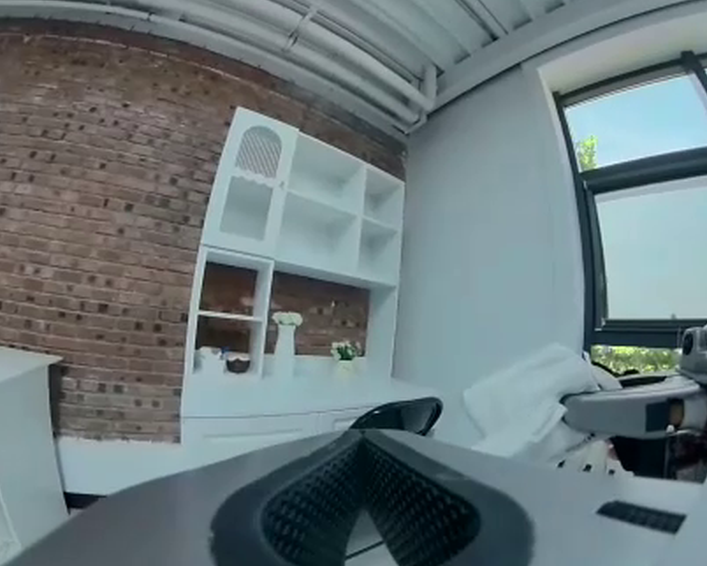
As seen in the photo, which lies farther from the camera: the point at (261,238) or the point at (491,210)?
The point at (491,210)
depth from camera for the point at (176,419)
Around 104.1 centimeters
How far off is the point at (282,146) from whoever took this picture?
Around 112.8 centimeters
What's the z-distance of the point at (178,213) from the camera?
Around 114.2 centimeters
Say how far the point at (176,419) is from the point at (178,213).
Around 98.8 centimeters
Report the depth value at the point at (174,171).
Around 113.6 centimeters
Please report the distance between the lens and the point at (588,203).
Around 115.4 centimeters
